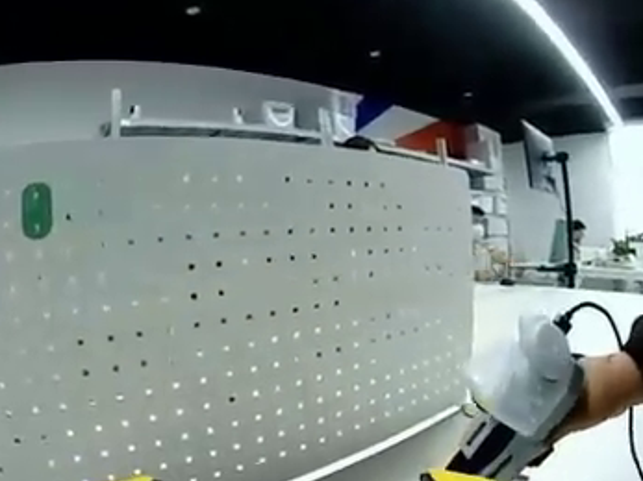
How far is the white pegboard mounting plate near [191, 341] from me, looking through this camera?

32.1 cm

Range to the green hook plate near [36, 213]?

24.9 cm

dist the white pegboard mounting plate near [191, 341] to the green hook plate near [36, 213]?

17.4 cm

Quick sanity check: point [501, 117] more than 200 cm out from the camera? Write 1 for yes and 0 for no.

1

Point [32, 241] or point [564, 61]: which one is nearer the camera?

Point [32, 241]

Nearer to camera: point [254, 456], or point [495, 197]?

Point [254, 456]

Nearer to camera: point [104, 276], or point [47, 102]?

Point [104, 276]

